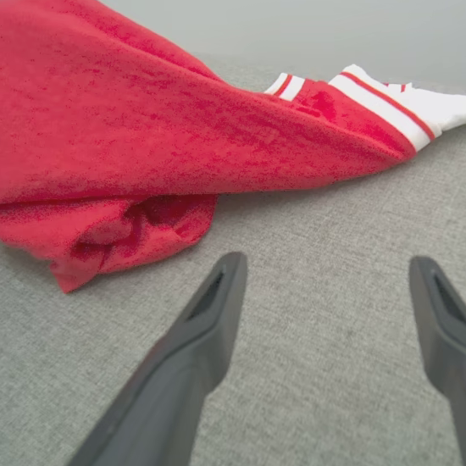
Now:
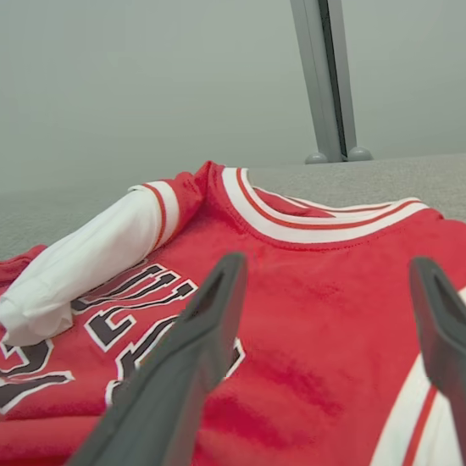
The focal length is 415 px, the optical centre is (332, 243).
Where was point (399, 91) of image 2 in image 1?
out of view
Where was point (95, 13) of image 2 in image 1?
out of view
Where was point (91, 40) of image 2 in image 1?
out of view
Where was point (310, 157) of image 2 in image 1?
out of view
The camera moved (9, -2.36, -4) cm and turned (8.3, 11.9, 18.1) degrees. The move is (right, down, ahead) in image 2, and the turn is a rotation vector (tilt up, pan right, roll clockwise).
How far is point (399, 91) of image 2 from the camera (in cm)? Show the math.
In image 1: out of view, so can't triangulate
Estimated depth ≈ 60.2 cm
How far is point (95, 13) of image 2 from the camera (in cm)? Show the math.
In image 1: out of view, so can't triangulate
Estimated depth ≈ 59.0 cm
